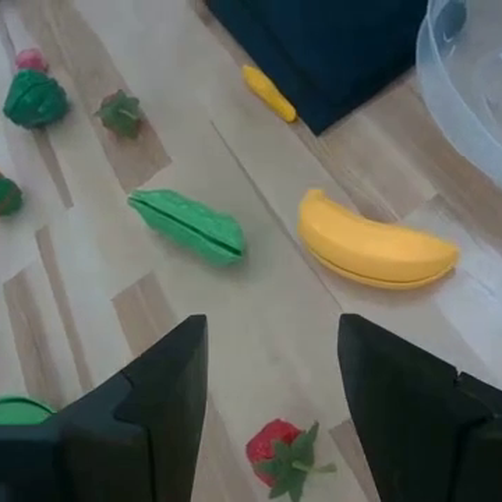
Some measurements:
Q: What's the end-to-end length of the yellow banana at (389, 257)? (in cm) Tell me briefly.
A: My estimate is 8.5 cm.
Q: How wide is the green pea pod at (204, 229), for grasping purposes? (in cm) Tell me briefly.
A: I'd estimate 3.0 cm.
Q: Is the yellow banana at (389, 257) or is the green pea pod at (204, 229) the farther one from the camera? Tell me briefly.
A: My answer is the green pea pod.
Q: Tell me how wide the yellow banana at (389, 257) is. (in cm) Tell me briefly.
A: Around 3.4 cm across.
